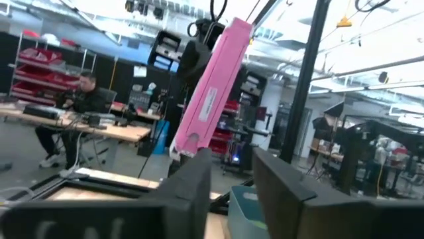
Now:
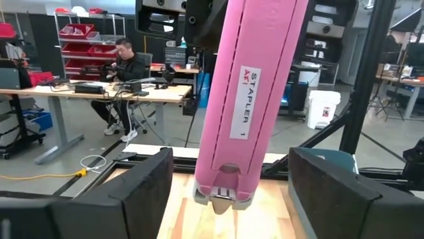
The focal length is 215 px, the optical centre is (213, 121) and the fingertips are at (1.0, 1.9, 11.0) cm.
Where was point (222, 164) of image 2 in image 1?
[191, 132]
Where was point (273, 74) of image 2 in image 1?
[223, 92]
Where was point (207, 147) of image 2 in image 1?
[185, 124]
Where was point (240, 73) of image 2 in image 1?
[209, 89]
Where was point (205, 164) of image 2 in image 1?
[182, 132]
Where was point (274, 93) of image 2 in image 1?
[222, 100]
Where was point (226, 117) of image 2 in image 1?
[199, 108]
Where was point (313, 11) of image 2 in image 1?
[246, 78]
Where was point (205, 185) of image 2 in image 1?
[179, 144]
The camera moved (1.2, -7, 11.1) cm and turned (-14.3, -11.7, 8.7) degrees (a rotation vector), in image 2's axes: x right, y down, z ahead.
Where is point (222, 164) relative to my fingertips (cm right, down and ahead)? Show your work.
Match in image 1: (191, 132)
Lens distortion: small
With the camera's turn undone = (191, 132) rotated by (14.3, 11.7, -8.7) degrees = (233, 78)
Disparity in y = 78 - 164 = -86 px
Pixels from centre = 78 - 121 = -43 px
Depth = (focal length × move down - pixels from centre × move ahead) / disparity = (215 × (-7) - (-43) × 11.1) / (-86) = (-1505 - (-477.3)) / (-86) = -1027.7 / (-86) = 12.0 cm
Right of the camera = (x - centre x) × depth / focal length = (222 - 213) × 12.0 / 215 = 0.5 cm
Down from the camera = (y - centre y) × depth / focal length = (164 - 121) × 12.0 / 215 = 2.4 cm
From the fingertips = (right, down, depth) - fingertips = (0.5, 2.4, 12.0) - (1.0, 1.9, 11.0) = (-0.5, 0.5, 1.0) cm
Between the fingers? maybe
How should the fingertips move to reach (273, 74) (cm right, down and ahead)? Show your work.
Match in image 1: (223, 92)
Lens distortion: small
With the camera's turn undone = (223, 92) rotated by (14.3, 11.7, -8.7) degrees = (261, 28)
Disparity in y = 28 - 74 = -46 px
Pixels from centre = 28 - 121 = -93 px
Depth = (focal length × move down - pixels from centre × move ahead) / disparity = (215 × (-7) - (-93) × 11.1) / (-46) = (-1505 - (-1032.3)) / (-46) = -472.7 / (-46) = 10.3 cm
Right of the camera = (x - centre x) × depth / focal length = (273 - 213) × 10.3 / 215 = 2.9 cm
Down from the camera = (y - centre y) × depth / focal length = (74 - 121) × 10.3 / 215 = -2.3 cm
From the fingertips = (right, down, depth) - fingertips = (2.9, -2.3, 10.3) - (1.0, 1.9, 11.0) = (1.9, -4.2, -0.7) cm
Between the fingers? no
